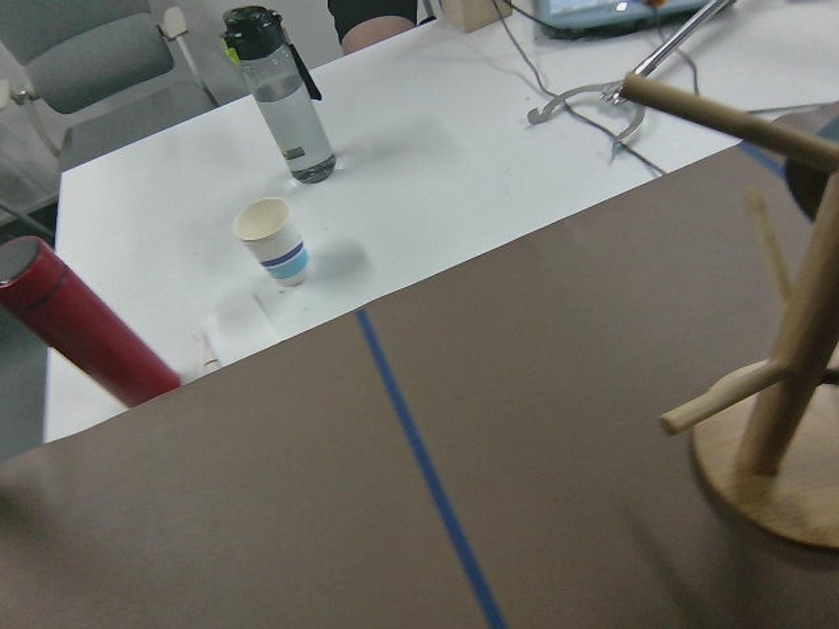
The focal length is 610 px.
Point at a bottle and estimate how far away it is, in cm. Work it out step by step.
Location: (286, 97)
Opposite edges: (258, 104), (305, 81)
Size in the image = √((305 − 258)² + (104 − 81)²) = 52 px
Actual size ≈ 6.7 cm
Distance = focal length × actual size / size in the image = 610 × 6.7 / 52 = 78.6 cm
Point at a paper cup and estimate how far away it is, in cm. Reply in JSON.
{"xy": [273, 237], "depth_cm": 70.1}
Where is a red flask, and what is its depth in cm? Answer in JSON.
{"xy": [74, 321], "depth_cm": 54.7}
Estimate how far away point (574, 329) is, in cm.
49.0
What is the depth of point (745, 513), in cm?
36.9
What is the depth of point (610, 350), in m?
0.470
